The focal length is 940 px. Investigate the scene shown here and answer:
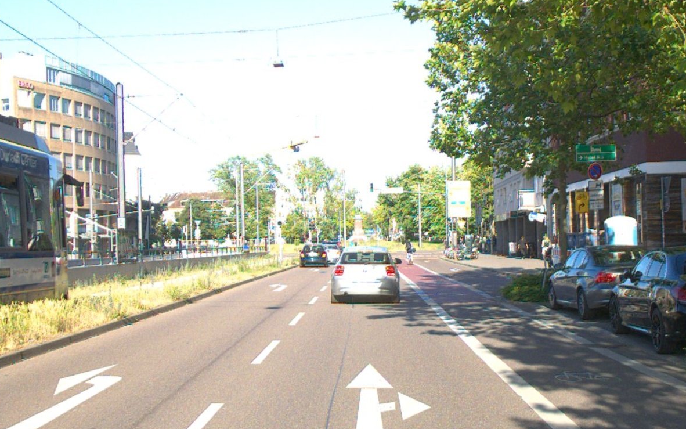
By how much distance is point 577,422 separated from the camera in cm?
790

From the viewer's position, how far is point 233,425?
7840mm

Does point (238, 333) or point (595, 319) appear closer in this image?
point (238, 333)

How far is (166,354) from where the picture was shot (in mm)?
12701

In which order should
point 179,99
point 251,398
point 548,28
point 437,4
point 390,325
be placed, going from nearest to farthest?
point 251,398 < point 437,4 < point 548,28 < point 390,325 < point 179,99

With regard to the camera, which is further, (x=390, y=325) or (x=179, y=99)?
(x=179, y=99)

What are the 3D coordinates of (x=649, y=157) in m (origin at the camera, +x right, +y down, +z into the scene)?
(12.71, -2.27, 38.40)

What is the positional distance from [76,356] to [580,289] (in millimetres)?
10814

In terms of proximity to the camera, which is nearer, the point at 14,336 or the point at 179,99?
the point at 14,336

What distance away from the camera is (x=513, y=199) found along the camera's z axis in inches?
3023

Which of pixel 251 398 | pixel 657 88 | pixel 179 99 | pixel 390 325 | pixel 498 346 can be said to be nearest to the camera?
pixel 251 398

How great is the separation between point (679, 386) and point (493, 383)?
204cm

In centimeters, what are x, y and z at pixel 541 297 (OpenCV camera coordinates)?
(512, 204, 2389)

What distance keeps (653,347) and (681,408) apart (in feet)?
17.5

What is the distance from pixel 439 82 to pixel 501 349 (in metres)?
14.1

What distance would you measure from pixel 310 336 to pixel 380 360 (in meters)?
3.22

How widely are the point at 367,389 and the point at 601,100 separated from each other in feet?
57.9

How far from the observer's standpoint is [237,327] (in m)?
16.9

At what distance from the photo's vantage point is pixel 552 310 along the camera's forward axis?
21.2 m

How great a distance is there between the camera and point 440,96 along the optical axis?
27.2 meters

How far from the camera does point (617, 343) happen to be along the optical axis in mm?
14716

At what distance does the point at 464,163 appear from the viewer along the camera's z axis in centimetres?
2724

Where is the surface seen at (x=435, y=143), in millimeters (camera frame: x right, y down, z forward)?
(2540, -1846, 25606)
